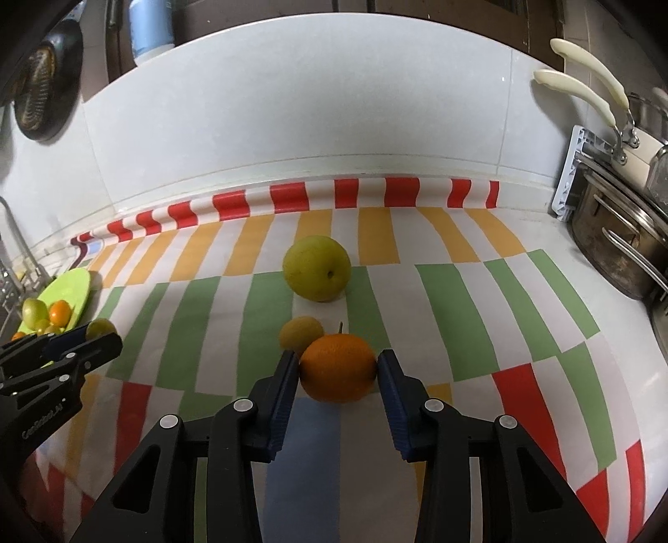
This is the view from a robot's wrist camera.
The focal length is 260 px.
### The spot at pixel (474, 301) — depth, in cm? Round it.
19 centimetres

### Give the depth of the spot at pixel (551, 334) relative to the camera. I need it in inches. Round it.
6 inches

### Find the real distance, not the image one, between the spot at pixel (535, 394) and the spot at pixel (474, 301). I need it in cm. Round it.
9 centimetres

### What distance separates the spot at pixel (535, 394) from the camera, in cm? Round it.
13 centimetres

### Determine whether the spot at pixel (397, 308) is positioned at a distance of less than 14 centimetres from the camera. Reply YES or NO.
NO

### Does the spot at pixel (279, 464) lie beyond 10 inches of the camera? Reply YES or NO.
NO

